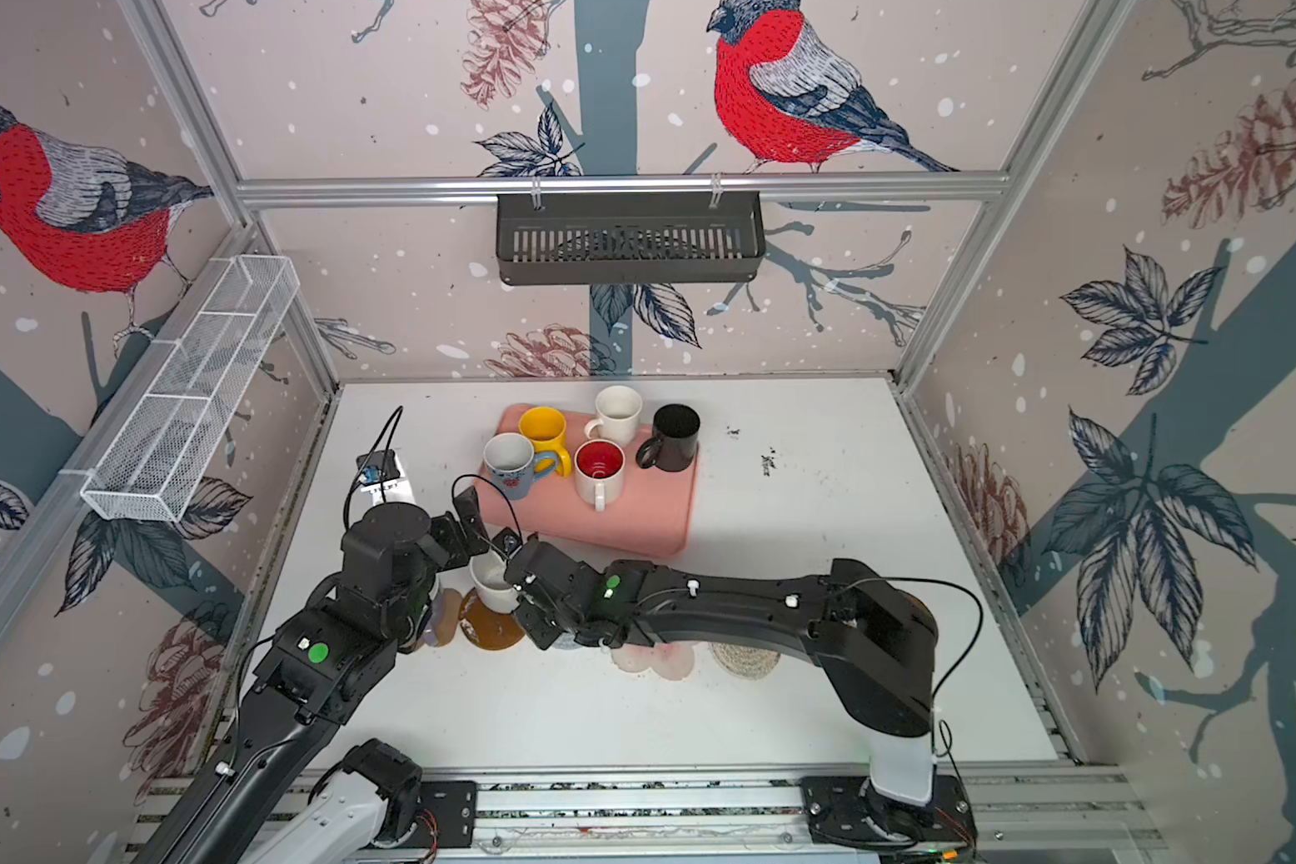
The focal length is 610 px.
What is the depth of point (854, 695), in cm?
47.0
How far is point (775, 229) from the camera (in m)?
1.033
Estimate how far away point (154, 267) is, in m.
0.807
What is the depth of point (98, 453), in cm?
66.0
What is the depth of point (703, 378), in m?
1.263
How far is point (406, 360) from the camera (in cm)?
123.4
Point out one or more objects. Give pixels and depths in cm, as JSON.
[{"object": "black hanging wire basket", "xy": [543, 240], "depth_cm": 96.3}, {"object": "blue patterned mug", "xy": [510, 484], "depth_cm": 98.4}, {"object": "white wire mesh shelf", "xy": [152, 467], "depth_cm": 70.9}, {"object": "cream mug at back", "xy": [618, 407], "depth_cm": 109.7}, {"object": "yellow mug", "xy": [546, 427], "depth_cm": 105.9}, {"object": "black mug", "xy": [672, 444], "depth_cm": 104.3}]
